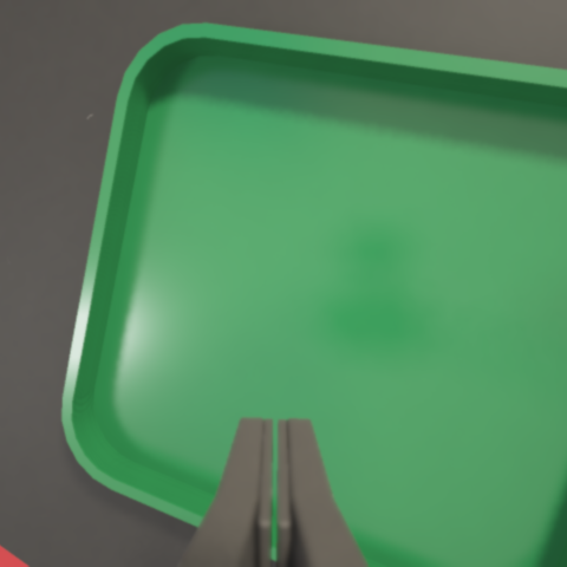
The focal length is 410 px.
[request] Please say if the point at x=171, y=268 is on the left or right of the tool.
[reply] I'd say left.
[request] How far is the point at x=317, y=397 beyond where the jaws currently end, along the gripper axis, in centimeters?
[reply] About 9.3 centimeters.
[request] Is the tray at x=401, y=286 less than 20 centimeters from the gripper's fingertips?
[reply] Yes.
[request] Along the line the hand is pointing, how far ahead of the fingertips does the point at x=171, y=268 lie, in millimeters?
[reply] 117 millimeters from the fingertips.
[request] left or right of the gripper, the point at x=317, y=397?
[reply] Easy: right.
